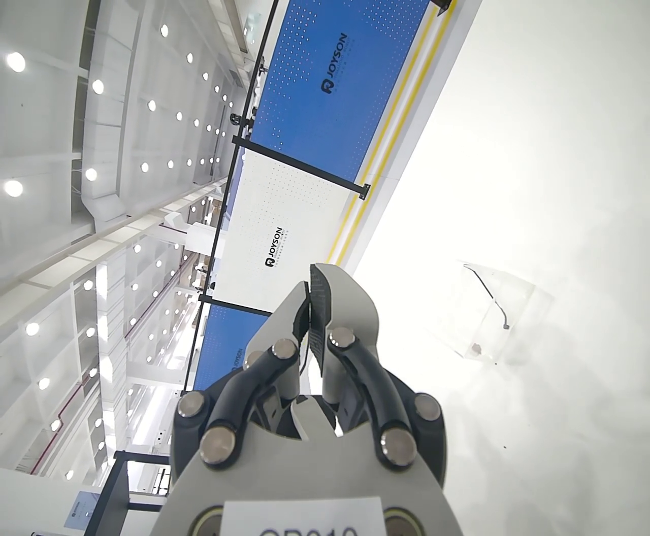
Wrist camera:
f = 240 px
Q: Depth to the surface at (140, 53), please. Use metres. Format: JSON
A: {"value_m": 4.335}
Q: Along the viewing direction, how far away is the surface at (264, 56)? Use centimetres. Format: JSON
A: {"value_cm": 160.0}
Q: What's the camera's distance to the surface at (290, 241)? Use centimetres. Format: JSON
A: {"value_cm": 200.0}
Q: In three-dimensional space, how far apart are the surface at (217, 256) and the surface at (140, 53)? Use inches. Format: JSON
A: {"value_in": 217.2}
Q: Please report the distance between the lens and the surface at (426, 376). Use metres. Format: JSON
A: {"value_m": 0.338}
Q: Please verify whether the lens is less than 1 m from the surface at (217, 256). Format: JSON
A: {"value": false}
